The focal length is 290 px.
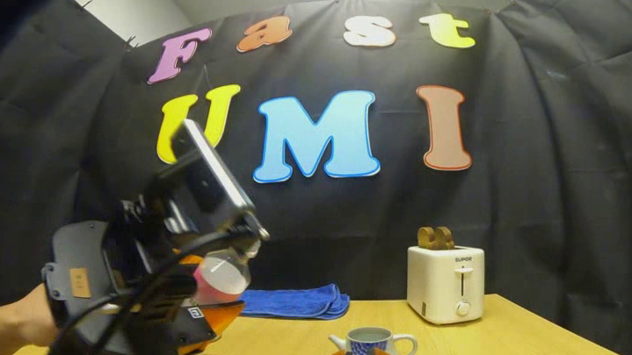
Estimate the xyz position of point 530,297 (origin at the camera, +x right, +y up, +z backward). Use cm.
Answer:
(58.4, -34.6, -53.5)

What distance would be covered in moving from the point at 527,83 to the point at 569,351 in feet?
2.936

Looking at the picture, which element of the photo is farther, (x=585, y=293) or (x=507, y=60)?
(x=507, y=60)

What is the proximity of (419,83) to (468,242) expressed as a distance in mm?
573

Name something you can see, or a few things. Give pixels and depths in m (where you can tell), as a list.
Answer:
- folded blue cloth [294, 300]: 0.600 m
- white toaster [445, 284]: 0.435 m
- teapot [373, 343]
- bottle [221, 276]

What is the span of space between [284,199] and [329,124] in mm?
272

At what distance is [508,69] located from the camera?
767 millimetres

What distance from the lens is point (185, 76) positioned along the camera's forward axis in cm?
95.0

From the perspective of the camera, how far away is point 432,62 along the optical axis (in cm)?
83.6

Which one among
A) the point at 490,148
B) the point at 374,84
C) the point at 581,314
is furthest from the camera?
the point at 374,84

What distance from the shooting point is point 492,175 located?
710 mm

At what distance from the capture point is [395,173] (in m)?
0.736

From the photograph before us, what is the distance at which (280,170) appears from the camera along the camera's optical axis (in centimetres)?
77.2

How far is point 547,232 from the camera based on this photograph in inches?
21.99

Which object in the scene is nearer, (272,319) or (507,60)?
(272,319)

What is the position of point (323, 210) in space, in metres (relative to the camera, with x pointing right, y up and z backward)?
(0.018, -0.098, -0.734)

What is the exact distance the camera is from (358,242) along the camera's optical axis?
0.704m

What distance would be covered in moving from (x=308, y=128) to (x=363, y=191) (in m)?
0.260
